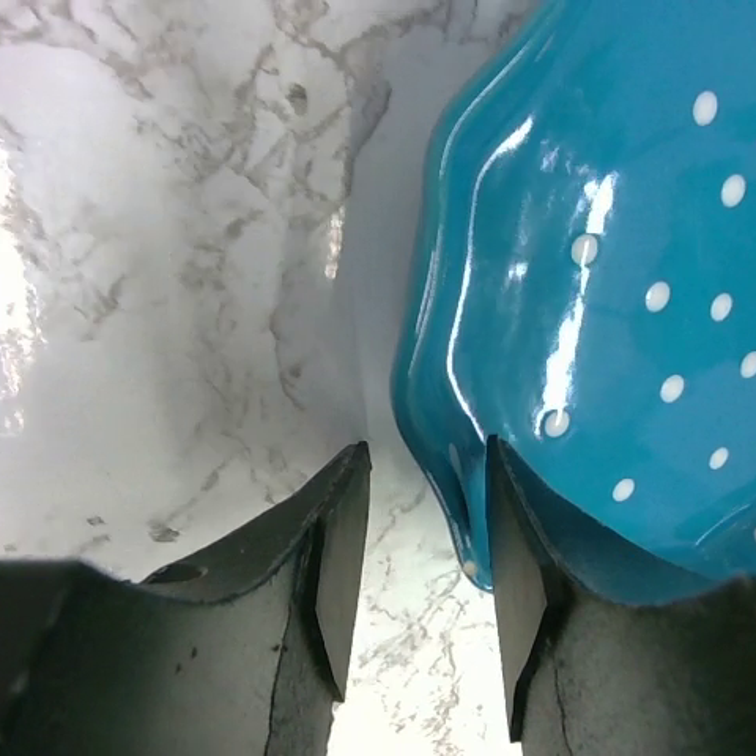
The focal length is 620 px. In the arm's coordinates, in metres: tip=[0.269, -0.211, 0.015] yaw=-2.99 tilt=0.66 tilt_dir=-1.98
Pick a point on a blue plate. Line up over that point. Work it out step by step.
Blue plate: pixel (667, 295)
Where the gripper would land: (422, 457)
Gap right in the picture ≈ 0.066 m
Gap up in the picture ≈ 0.035 m
Picture right, in the arm's axes = (cos(yaw), sin(yaw)) = (cos(-2.99), sin(-2.99)) = (-0.989, -0.151)
Picture up, in the arm's axes = (-sin(yaw), cos(yaw)) = (0.151, -0.989)
Move = gap right · picture right + gap up · picture up = 0.066 · (-0.989, -0.151) + 0.035 · (0.151, -0.989) = (-0.060, -0.045) m
Goal = tip + move = (0.269, -0.211) + (-0.060, -0.045) = (0.209, -0.256) m
Length of the move = √((-0.060)² + (-0.045)²) = 0.075 m
Lined up already (within 0.02 m)? 0.075 ≥ 0.02, so no
